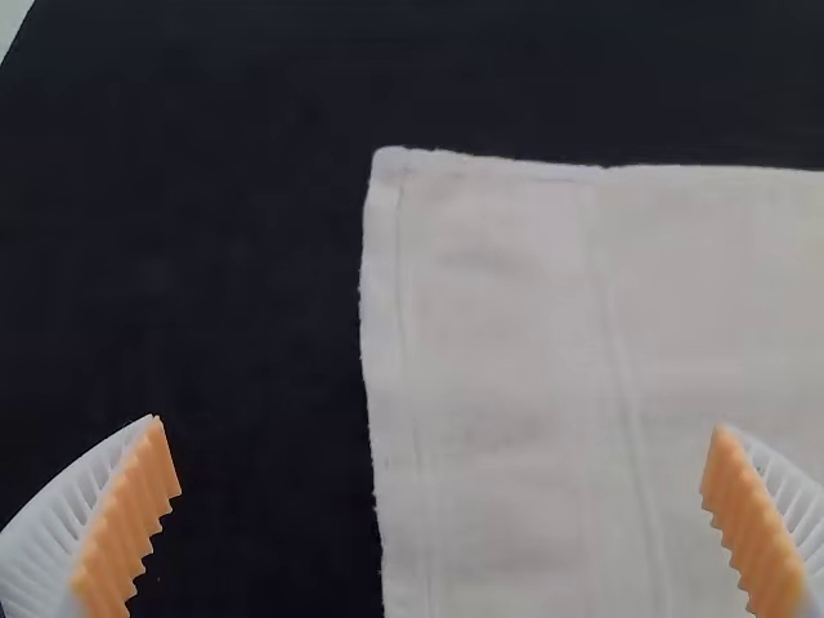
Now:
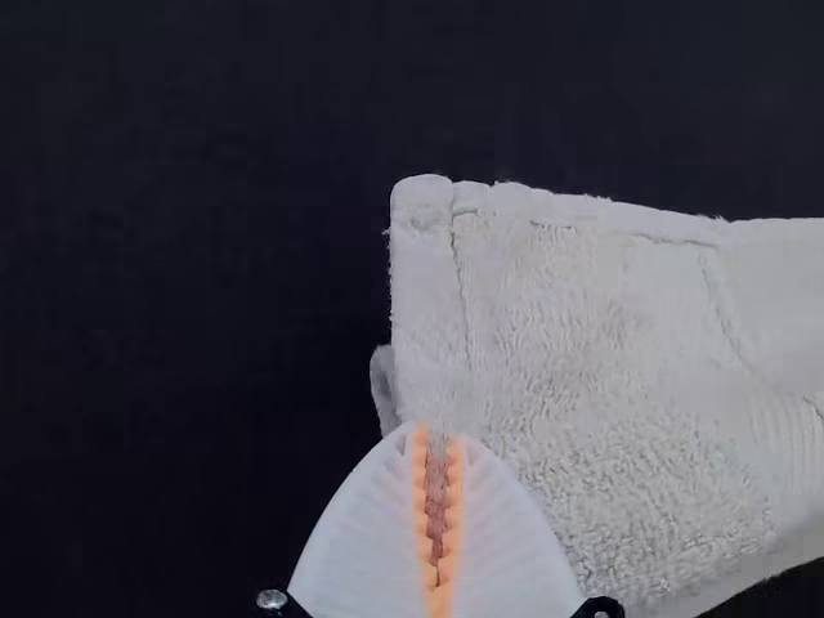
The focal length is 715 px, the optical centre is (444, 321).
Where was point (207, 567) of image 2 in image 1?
out of view
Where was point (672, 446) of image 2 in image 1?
out of view
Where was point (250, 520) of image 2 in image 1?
out of view
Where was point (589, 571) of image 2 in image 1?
out of view
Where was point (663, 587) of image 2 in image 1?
out of view
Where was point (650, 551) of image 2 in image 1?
out of view
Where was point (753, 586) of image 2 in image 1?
out of view
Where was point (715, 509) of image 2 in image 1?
out of view
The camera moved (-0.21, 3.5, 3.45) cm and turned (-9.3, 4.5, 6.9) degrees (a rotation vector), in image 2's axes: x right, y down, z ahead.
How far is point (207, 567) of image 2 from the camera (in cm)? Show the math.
In image 1: out of view, so can't triangulate
Depth ≈ 15.1 cm
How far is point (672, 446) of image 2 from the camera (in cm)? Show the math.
In image 1: out of view, so can't triangulate
Depth ≈ 14.0 cm
